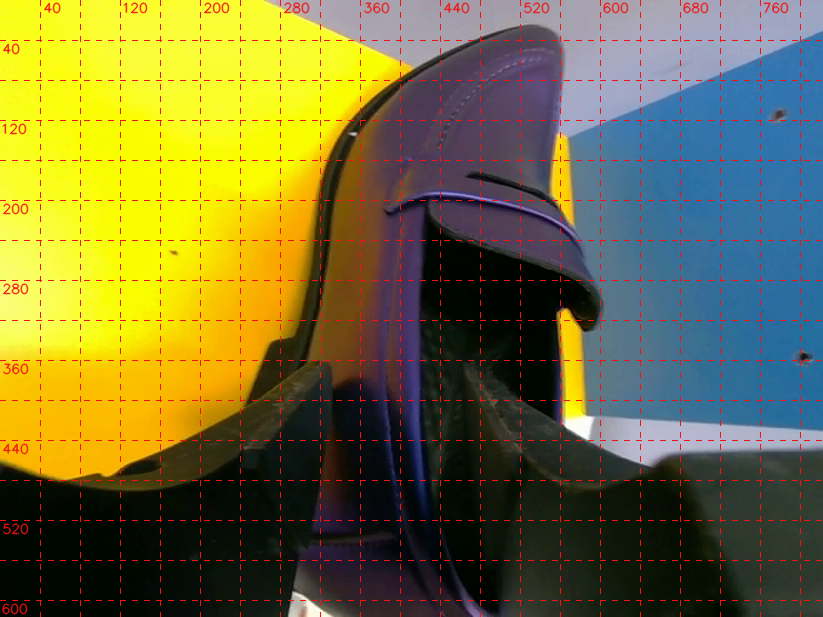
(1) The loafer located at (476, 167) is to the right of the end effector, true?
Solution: yes
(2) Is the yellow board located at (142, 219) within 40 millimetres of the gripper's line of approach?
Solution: no
